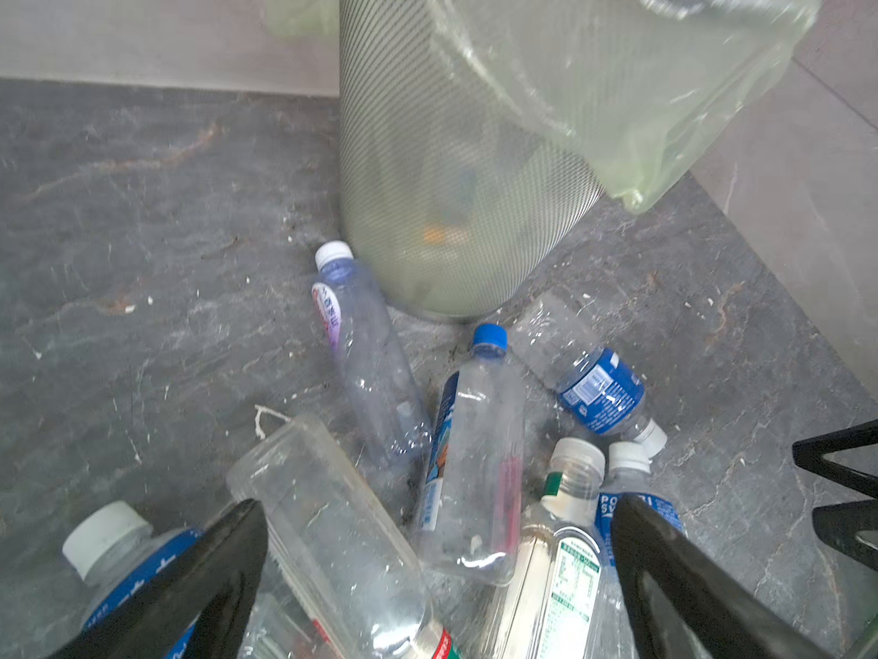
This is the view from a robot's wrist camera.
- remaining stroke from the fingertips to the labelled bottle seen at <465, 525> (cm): 9.0
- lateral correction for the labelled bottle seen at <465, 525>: right
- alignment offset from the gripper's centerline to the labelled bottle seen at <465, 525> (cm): right by 1.7 and down by 12.9
